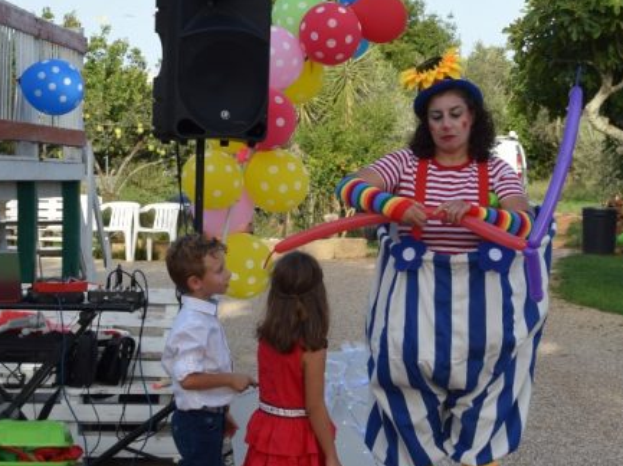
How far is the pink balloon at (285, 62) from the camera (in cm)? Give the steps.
Edges: (283, 27), (281, 91)
True size ~ 32.7 cm
Size in pixels = sqrt((283 - 281)**2 + (91 - 27)**2) = 64 px
Focal length ~ 1510 px
Distance from the camera = focal length * true size / size in pixels = 1510 * 32.7 / 64 = 771.5 cm
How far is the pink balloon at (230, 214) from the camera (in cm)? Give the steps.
Edges: (203, 228), (254, 208)
True size ~ 28.9 cm
Size in pixels = sqrt((254 - 203)**2 + (228 - 208)**2) = 55 px
Distance from the camera = focal length * true size / size in pixels = 1510 * 28.9 / 55 = 793.4 cm
